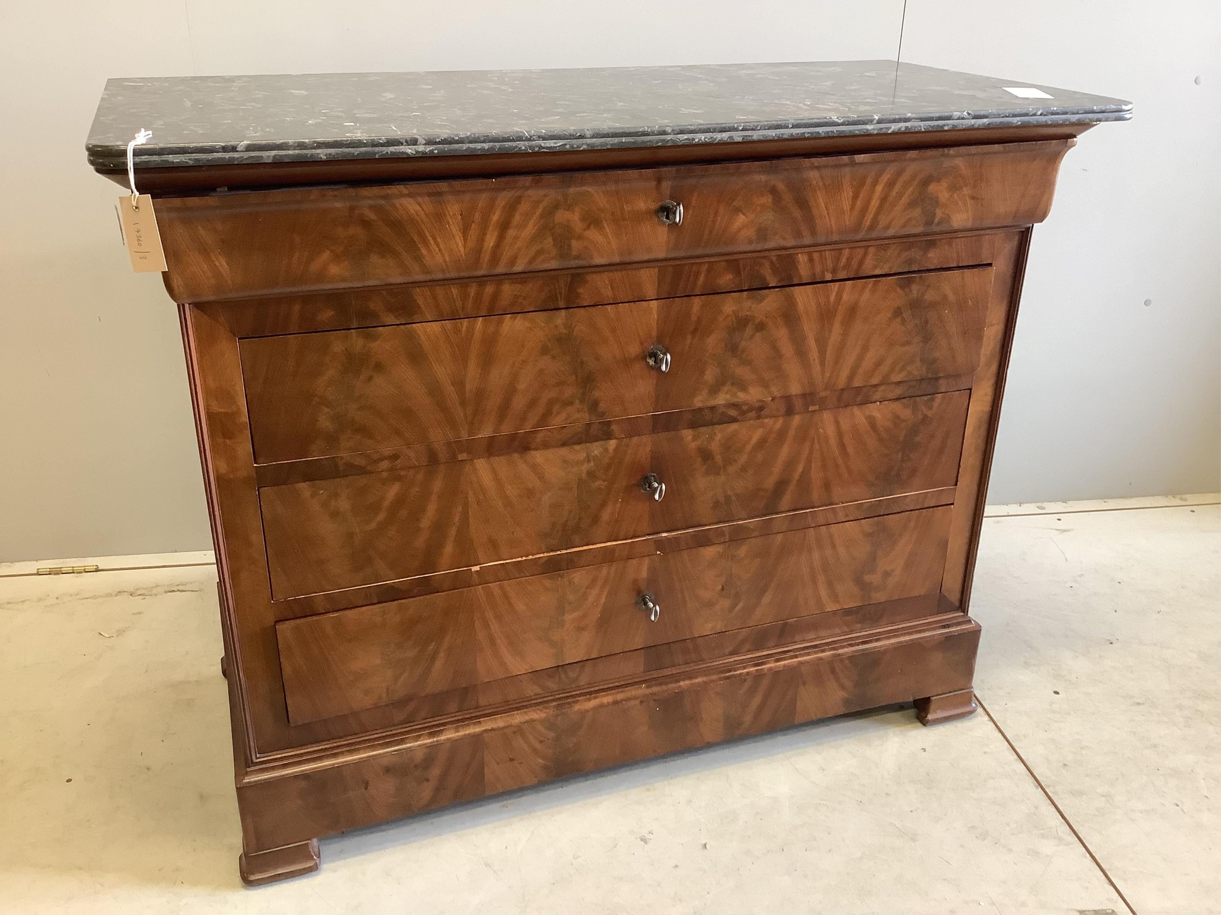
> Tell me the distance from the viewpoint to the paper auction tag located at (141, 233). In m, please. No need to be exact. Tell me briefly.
The depth is 1.6 meters.
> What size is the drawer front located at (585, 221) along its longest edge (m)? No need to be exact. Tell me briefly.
It's about 1.0 meters long.
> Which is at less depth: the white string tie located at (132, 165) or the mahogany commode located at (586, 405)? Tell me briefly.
I'd say the white string tie.
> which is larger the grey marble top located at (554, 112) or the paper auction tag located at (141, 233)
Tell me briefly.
Larger one: the grey marble top.
